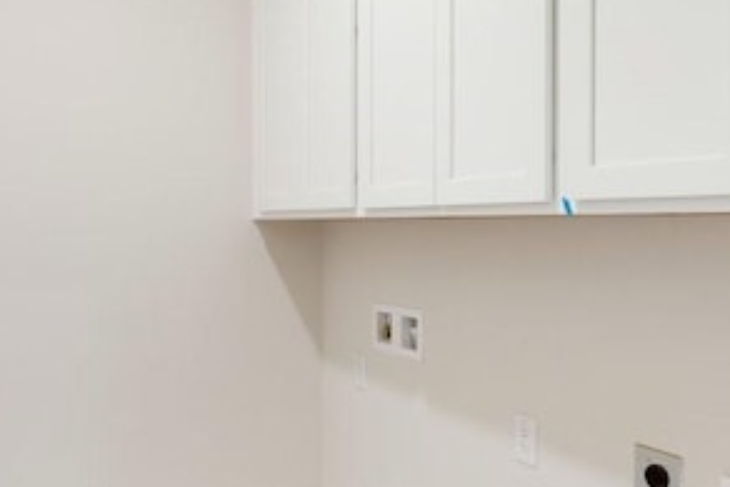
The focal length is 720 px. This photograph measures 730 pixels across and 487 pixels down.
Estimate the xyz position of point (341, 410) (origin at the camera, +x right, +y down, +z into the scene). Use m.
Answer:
(-0.09, 0.61, 2.65)

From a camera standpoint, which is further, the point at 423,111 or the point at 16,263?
the point at 16,263

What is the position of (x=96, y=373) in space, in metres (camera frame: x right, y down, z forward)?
(-0.89, 0.43, 2.35)

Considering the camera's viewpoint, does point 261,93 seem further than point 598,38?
Yes

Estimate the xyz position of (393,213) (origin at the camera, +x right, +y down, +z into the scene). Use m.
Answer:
(0.07, -0.07, 1.78)

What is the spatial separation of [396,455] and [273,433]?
1.86 ft

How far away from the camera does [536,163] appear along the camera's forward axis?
1296 millimetres

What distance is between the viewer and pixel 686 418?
144 centimetres

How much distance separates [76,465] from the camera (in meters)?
2.33

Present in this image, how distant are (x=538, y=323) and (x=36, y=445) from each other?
63.6 inches

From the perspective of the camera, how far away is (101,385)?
2.36 meters

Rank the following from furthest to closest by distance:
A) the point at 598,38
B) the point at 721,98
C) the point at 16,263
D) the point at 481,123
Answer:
the point at 16,263
the point at 481,123
the point at 598,38
the point at 721,98

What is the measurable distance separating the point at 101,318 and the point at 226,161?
69cm

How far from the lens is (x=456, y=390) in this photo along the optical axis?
2.04m

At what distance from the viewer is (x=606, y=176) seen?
118 cm

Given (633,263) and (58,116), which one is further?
(58,116)

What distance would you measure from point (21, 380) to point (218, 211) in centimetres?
85

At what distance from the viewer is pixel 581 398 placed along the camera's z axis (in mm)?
1666

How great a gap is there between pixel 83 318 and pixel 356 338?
918mm

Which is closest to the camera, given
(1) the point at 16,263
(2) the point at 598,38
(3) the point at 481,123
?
(2) the point at 598,38

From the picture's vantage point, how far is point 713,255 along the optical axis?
1.39 m

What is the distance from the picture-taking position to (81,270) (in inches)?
91.4

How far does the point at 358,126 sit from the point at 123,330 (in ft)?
3.66
